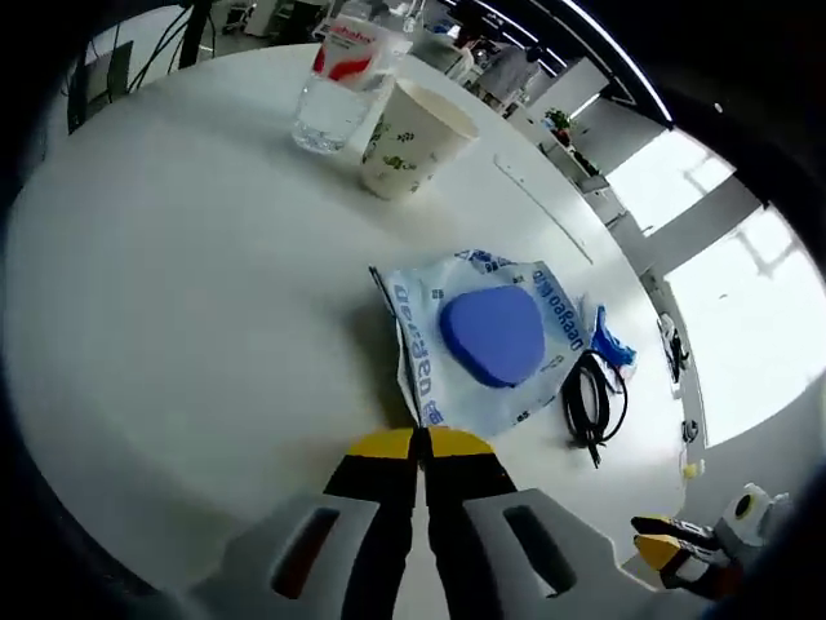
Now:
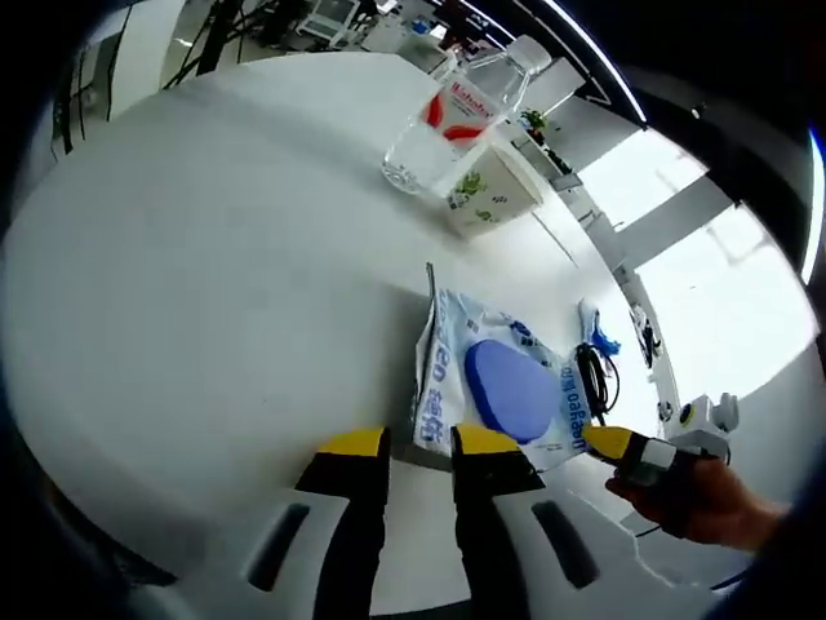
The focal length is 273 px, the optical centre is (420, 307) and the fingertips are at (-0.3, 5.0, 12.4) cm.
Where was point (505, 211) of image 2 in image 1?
[418, 151]
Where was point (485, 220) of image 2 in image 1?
[398, 168]
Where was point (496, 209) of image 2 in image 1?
[406, 152]
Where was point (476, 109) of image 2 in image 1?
[355, 38]
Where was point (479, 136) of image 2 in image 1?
[368, 68]
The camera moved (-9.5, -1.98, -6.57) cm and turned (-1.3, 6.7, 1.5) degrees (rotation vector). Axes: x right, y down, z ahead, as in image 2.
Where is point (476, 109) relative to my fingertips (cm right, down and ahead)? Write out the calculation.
Match in image 1: (355, 38)
Lens distortion: too large to triangulate
Depth by eye: about 15.6 cm
Right of the camera: about 4.1 cm
Down from the camera: about -14.4 cm
Offset = (right, down, depth) - fingertips = (4.1, -14.4, 15.6) - (-0.3, 5.0, 12.4) = (4.4, -19.4, 3.2) cm
Is that point where the fingertips would close? no
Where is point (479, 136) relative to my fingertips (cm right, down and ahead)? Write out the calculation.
Match in image 1: (368, 68)
Lens distortion: too large to triangulate
Depth by eye: about 17.7 cm
Right of the camera: about 4.5 cm
Down from the camera: about -13.2 cm
Offset = (right, down, depth) - fingertips = (4.5, -13.2, 17.7) - (-0.3, 5.0, 12.4) = (4.8, -18.2, 5.3) cm
Is that point where the fingertips would close? no
